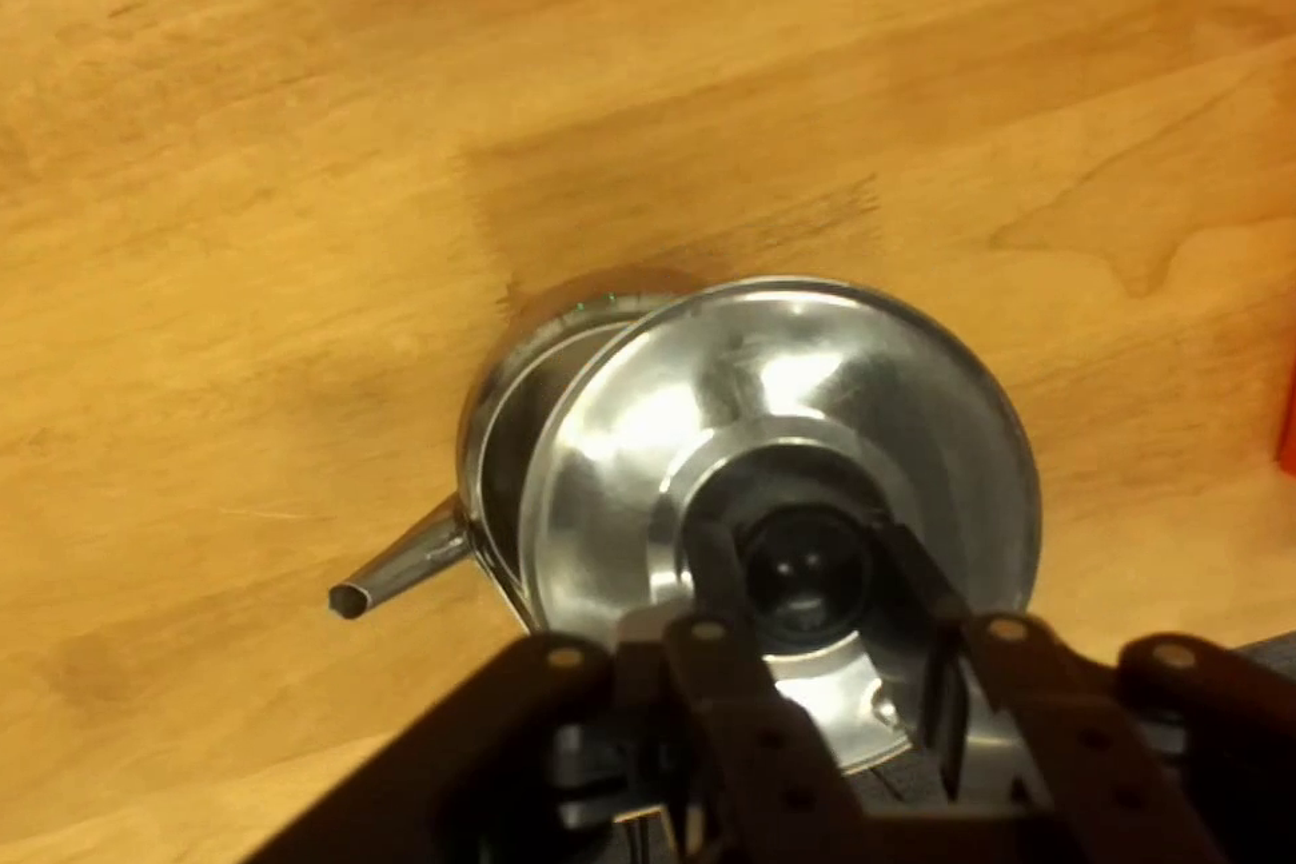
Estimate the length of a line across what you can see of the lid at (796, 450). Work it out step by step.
Real span ≈ 9.0 cm
Edges: (528, 474), (1022, 431)
Span in pixels = sqrt((1022 - 528)^2 + (474 - 431)^2) = 496 px
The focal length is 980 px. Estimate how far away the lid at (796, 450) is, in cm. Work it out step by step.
Distance = focal length * real span / span in pixels = 980 * 9.0 / 496 = 17.8 cm
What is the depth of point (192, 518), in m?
0.360
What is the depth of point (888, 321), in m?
0.173
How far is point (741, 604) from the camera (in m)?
0.139
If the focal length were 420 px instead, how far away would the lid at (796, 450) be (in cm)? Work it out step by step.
Distance = focal length * real span / span in pixels = 420 * 9.0 / 496 = 7.6 cm
